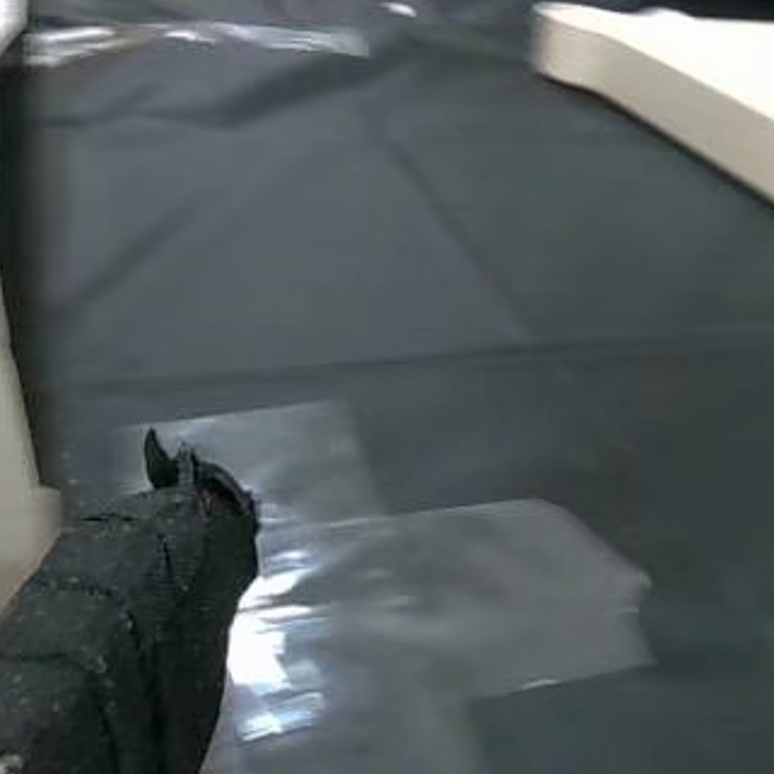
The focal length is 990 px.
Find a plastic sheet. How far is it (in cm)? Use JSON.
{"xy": [47, 47], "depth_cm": 49.6}
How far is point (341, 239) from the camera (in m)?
0.359
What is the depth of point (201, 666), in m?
0.086
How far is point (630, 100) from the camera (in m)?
0.535
